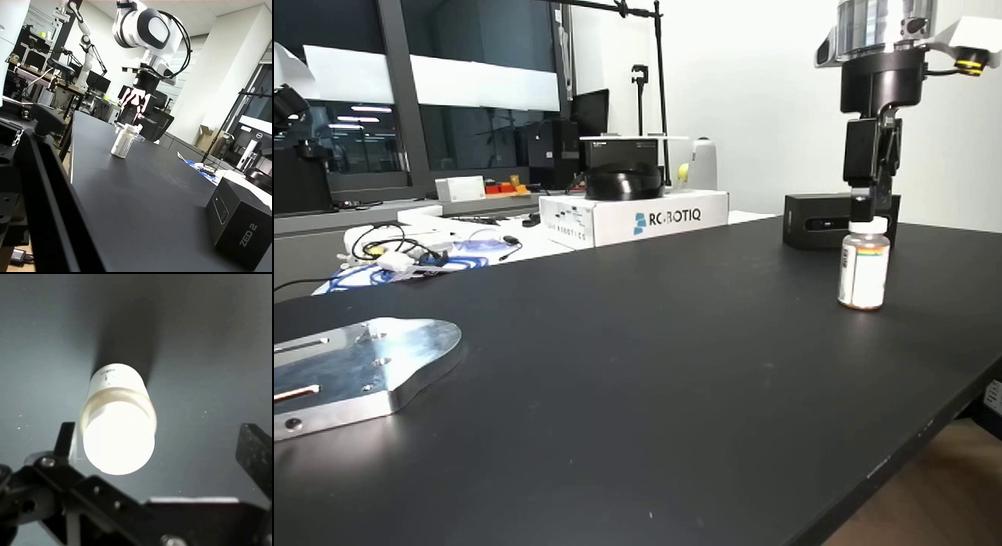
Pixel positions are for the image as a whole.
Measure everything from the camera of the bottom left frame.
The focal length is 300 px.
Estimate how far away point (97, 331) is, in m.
0.26
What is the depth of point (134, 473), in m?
0.30
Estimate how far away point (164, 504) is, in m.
0.10
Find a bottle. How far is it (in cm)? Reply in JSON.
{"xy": [119, 438], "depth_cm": 17.0}
